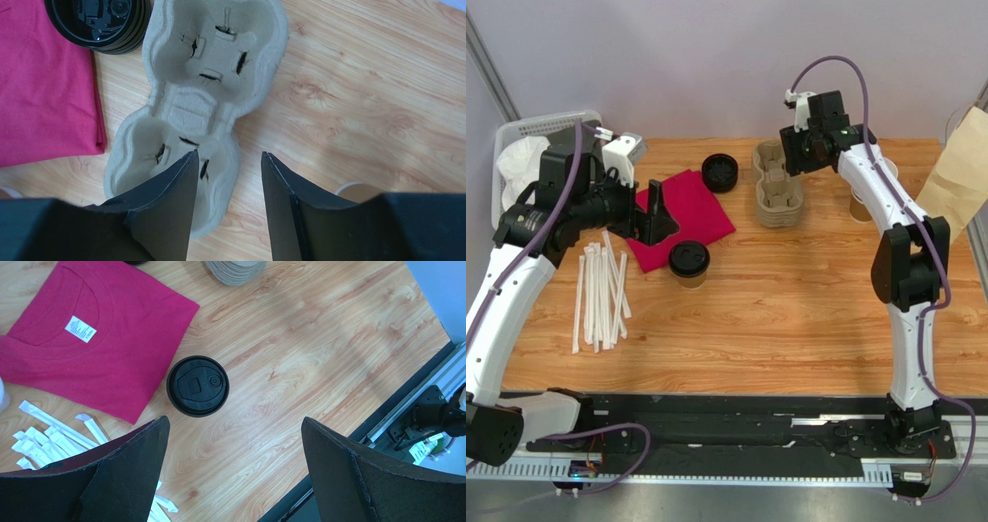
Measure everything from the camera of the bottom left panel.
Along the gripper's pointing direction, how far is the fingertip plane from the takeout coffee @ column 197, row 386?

135mm

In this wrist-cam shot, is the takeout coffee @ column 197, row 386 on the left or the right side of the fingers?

left

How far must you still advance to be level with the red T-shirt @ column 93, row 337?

223mm

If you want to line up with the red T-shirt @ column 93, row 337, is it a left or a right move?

left

